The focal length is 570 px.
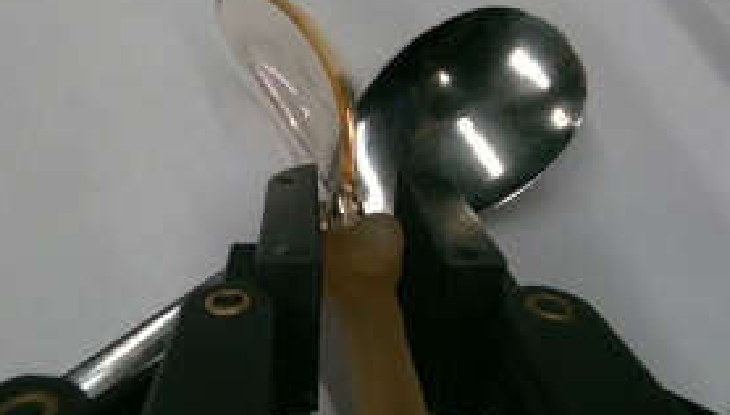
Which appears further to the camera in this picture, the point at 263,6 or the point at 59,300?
the point at 263,6

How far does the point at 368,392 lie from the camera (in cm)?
8.1

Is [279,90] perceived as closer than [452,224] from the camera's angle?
No

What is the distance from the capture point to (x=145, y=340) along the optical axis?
0.091 m

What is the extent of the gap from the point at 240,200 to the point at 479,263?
0.182 feet

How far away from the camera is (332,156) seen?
9.6 centimetres

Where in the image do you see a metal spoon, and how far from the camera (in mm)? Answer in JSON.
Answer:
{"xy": [476, 103], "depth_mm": 109}

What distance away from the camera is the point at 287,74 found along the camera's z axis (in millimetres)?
109

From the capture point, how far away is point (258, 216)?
110 millimetres

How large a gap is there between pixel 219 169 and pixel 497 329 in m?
0.065

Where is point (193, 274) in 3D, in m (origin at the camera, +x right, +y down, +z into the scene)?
(-0.033, 0.013, 0.106)

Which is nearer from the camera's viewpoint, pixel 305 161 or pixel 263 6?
pixel 305 161

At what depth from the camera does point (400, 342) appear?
0.084m

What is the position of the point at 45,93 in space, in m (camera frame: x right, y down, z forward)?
(-0.067, -0.024, 0.112)

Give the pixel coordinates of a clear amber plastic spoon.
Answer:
(290,80)

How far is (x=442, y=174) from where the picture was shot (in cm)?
9.3

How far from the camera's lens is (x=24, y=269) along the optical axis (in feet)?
0.333

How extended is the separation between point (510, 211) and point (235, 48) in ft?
0.220
